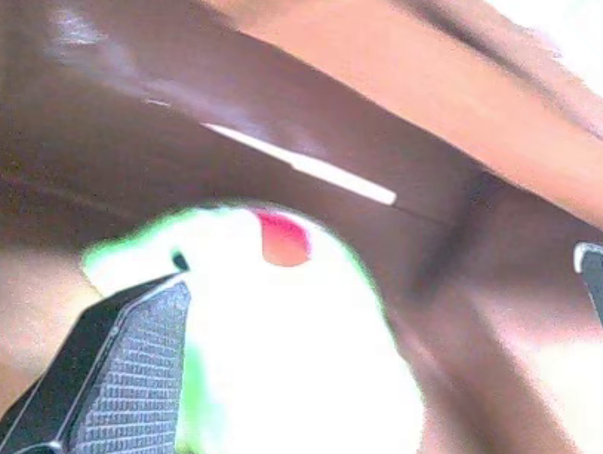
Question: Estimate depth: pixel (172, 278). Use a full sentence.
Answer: Pixel (172, 278) appears at a camera distance of 0.109 m.

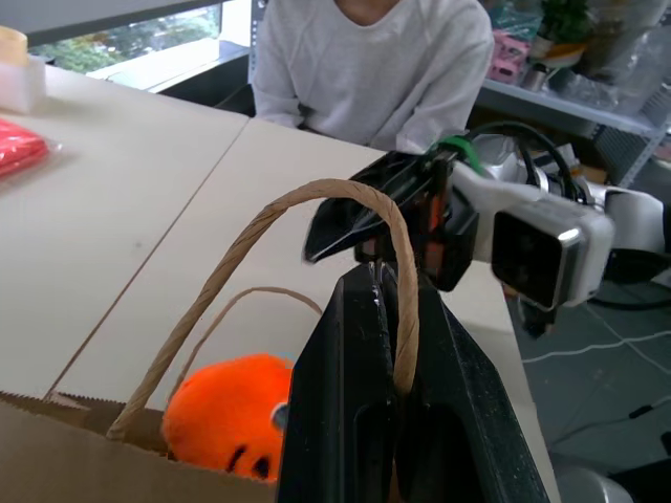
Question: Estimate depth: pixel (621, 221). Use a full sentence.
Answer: Pixel (621, 221) appears at a camera distance of 0.327 m.

